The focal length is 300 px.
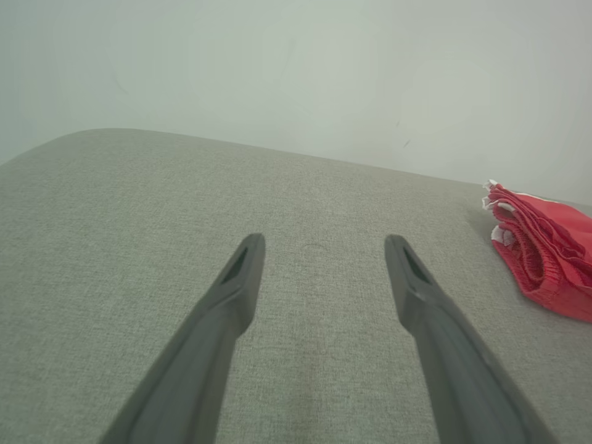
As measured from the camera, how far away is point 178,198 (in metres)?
0.302

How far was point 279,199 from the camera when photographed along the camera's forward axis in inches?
12.65

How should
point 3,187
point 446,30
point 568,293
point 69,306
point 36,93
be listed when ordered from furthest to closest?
point 36,93 > point 446,30 > point 3,187 > point 568,293 > point 69,306

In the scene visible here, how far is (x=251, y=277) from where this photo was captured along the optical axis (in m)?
0.089

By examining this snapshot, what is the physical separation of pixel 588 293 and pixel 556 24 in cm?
58.1

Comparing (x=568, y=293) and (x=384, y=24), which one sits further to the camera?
(x=384, y=24)

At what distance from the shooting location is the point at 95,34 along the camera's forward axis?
0.547 metres

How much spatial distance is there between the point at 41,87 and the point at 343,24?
0.599 m

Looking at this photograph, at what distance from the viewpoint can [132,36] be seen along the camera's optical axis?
54.8 cm

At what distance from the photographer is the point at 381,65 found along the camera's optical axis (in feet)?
1.837

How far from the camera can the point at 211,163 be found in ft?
1.250

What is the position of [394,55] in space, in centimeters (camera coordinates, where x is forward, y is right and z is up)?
(55.1, 18.5, 31.3)

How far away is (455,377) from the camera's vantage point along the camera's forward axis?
0.058m

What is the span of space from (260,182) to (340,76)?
13.74 inches

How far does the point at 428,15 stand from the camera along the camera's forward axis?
1.690 ft

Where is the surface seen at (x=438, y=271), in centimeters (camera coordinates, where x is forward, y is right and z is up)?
(25.7, 12.9, -4.5)

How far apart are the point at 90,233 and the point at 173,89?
1.456ft

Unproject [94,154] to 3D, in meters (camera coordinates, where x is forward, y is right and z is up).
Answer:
(0.368, -0.244, 0.082)

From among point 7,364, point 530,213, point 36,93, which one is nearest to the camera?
point 7,364

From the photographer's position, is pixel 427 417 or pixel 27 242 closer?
pixel 427 417

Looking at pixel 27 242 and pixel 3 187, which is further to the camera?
pixel 3 187

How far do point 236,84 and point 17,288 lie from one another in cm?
50.2

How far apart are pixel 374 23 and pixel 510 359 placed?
563 millimetres
